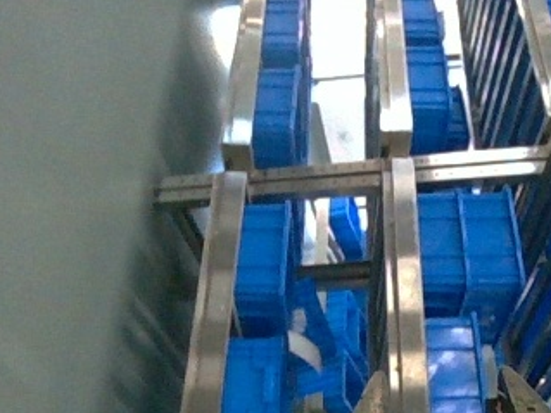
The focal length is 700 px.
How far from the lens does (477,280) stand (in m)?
1.93

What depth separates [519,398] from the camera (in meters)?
0.10

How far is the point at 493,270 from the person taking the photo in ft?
6.39

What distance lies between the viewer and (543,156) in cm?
222.1
